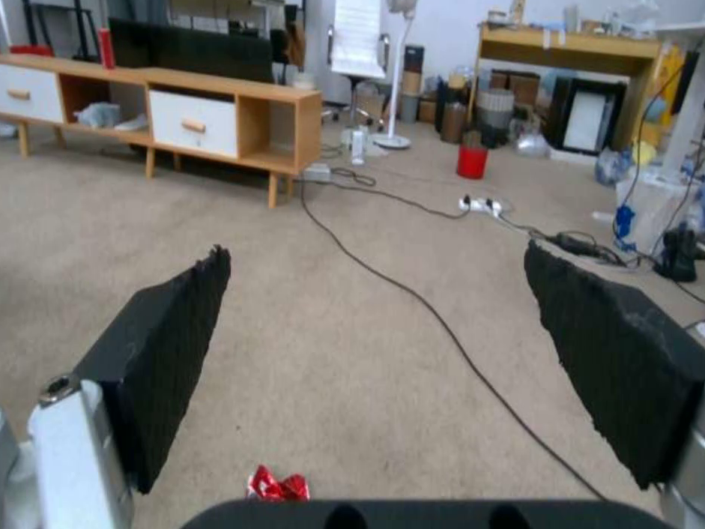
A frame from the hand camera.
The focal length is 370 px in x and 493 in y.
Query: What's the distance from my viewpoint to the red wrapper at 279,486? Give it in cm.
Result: 62.2 centimetres
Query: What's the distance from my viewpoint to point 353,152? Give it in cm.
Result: 239.4 centimetres
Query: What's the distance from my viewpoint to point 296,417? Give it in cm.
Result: 78.2 centimetres
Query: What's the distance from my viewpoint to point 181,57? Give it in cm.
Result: 185.7 centimetres
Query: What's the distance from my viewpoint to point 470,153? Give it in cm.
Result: 235.6 centimetres
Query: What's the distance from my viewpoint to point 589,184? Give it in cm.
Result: 254.0 centimetres
